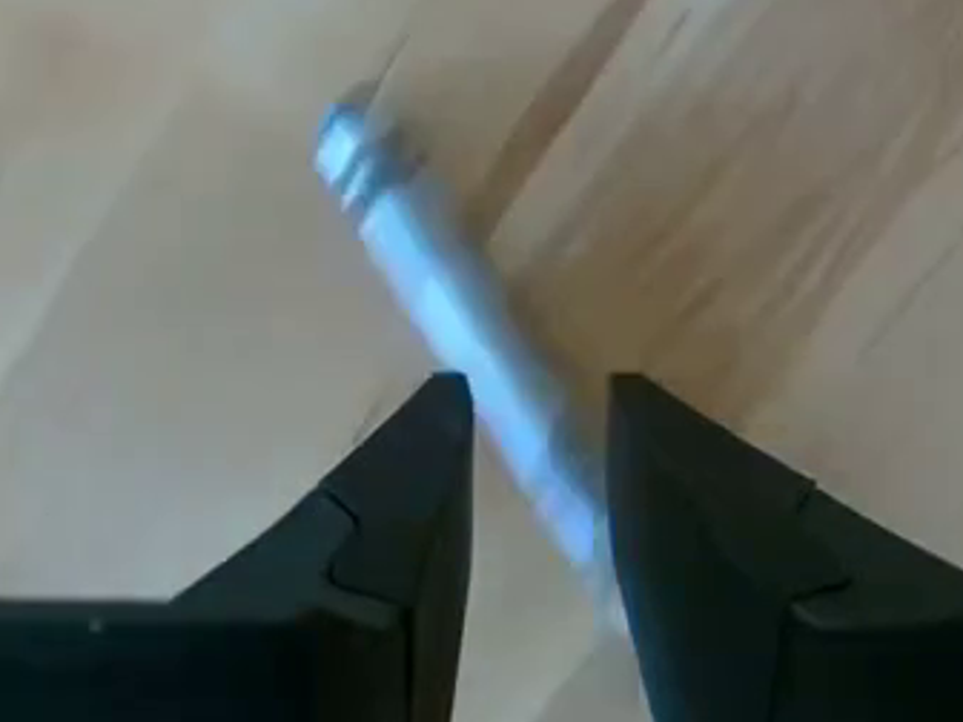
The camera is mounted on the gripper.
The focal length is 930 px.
> vertical offset of the grey crayon located at [457, 322] from the tool axis in the gripper's frame in m?
Up: 0.006 m.
> Need the left-right offset of the grey crayon located at [457, 322] wrt the fingertips. Give it in m.
Left: 0.011 m.
> remaining fingertip advance to the grey crayon located at [457, 322] in m?
0.016 m.
